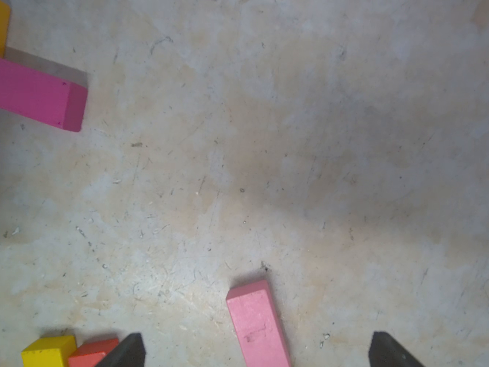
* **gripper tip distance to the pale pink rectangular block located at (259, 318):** 7cm.
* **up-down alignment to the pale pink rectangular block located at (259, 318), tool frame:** 5cm down.
